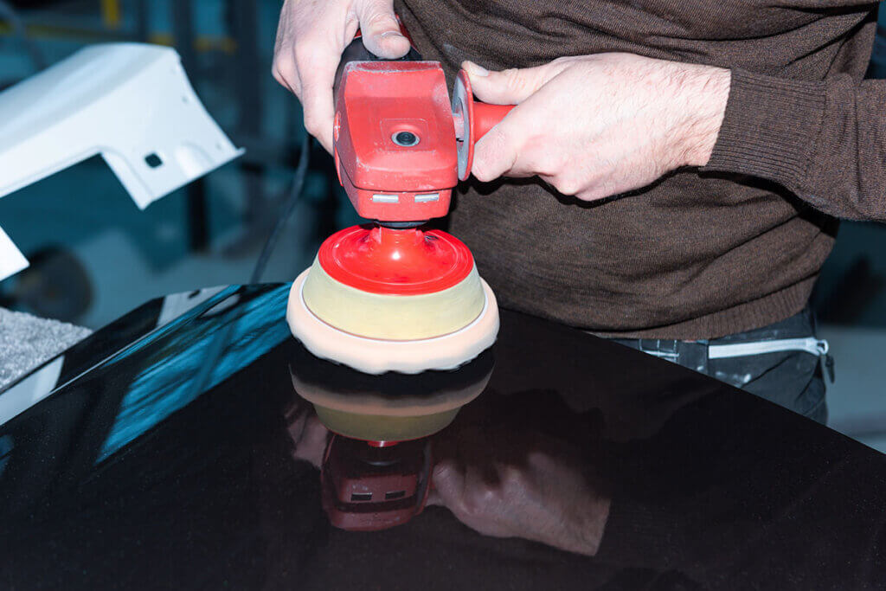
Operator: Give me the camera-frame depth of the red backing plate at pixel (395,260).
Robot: around 96.6cm
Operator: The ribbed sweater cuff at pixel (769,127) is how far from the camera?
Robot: around 97.5cm
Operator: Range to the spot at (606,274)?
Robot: around 115.1cm
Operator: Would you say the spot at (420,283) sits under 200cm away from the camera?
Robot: yep
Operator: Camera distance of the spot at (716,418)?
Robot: around 93.8cm
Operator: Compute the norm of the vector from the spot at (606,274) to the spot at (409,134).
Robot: around 31.5cm
